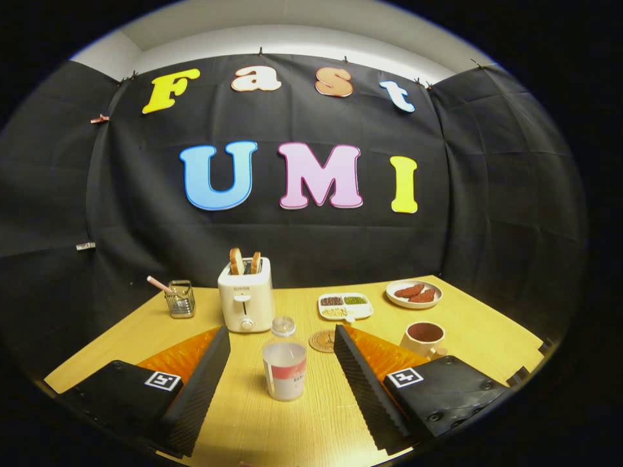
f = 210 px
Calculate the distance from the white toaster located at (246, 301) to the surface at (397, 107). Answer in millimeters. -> 1312
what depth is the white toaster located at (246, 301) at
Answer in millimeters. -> 427
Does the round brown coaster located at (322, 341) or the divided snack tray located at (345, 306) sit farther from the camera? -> divided snack tray
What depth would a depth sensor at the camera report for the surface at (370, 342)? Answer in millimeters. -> 112
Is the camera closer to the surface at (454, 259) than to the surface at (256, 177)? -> No.
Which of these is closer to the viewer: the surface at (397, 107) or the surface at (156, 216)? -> surface at (156, 216)
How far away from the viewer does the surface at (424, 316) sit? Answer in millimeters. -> 519
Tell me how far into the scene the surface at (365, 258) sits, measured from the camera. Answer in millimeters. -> 931
